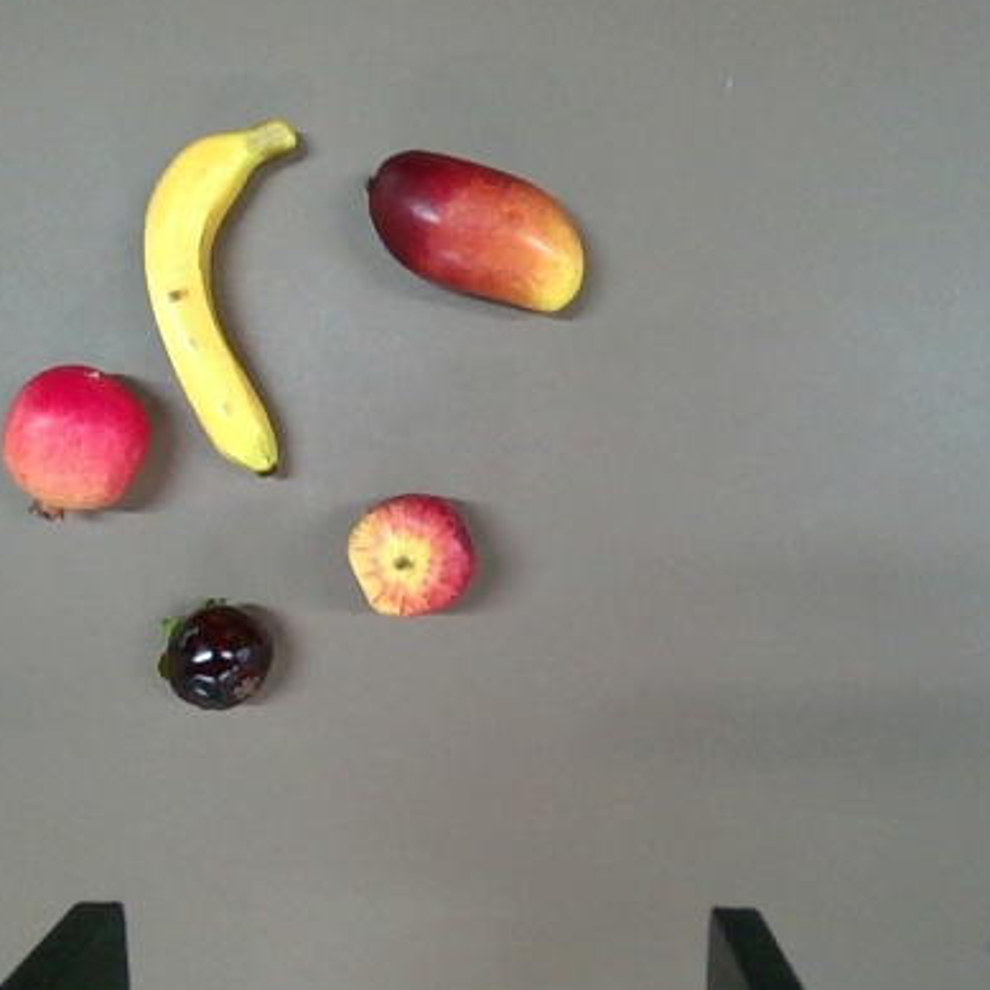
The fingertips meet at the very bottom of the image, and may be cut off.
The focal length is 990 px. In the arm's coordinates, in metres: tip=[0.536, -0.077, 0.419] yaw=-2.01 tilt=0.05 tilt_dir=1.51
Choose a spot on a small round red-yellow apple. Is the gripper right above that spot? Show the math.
Small round red-yellow apple: at (411, 550)
Going straight down, the gripper lands at: (496, 614)
Offset right in the picture ≈ -0.042 m
Offset up in the picture ≈ 0.043 m
Picture right, in the arm's axes = (cos(yaw), sin(yaw)) = (cos(-2.01), sin(-2.01)) = (-0.425, -0.905)
Picture up, in the arm's axes = (-sin(yaw), cos(yaw)) = (0.905, -0.425)
Move = offset right × picture right + offset up × picture up = -0.042 × (-0.425, -0.905) + 0.043 × (0.905, -0.425) = (0.057, 0.020) m
Goal = tip + move = (0.536, -0.077) + (0.057, 0.020) = (0.593, -0.057) m
Length of the move = √(0.057² + 0.020²) = 0.060 m
Lined up (within 0.02 m)? 0.060 ≥ 0.02, so no
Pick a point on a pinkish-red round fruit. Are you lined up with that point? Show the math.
Pinkish-red round fruit: at (77, 428)
Going straight down, the gripper lands at: (496, 614)
Offset right in the picture ≈ -0.219 m
Offset up in the picture ≈ 0.111 m
Picture right, in the arm's axes = (cos(yaw), sin(yaw)) = (cos(-2.01), sin(-2.01)) = (-0.425, -0.905)
Picture up, in the arm's axes = (-sin(yaw), cos(yaw)) = (0.905, -0.425)
Move = offset right × picture right + offset up × picture up = -0.219 × (-0.425, -0.905) + 0.111 × (0.905, -0.425) = (0.194, 0.151) m
Goal = tip + move = (0.536, -0.077) + (0.194, 0.151) = (0.730, 0.074) m
Length of the move = √(0.194² + 0.151²) = 0.246 m
Lined up (within 0.02 m)? 0.246 ≥ 0.02, so no
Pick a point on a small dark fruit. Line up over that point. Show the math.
Small dark fruit: at (220, 650)
Going straight down, the gripper lands at: (496, 614)
Offset right in the picture ≈ -0.154 m
Offset up in the picture ≈ -0.011 m
Picture right, in the arm's axes = (cos(yaw), sin(yaw)) = (cos(-2.01), sin(-2.01)) = (-0.425, -0.905)
Picture up, in the arm's axes = (-sin(yaw), cos(yaw)) = (0.905, -0.425)
Move = offset right × picture right + offset up × picture up = -0.154 × (-0.425, -0.905) + (-0.011) × (0.905, -0.425) = (0.055, 0.144) m
Goal = tip + move = (0.536, -0.077) + (0.055, 0.144) = (0.591, 0.067) m
Length of the move = √(0.055² + 0.144²) = 0.154 m
Lined up before moving (within 0.02 m)? 0.154 ≥ 0.02, so no
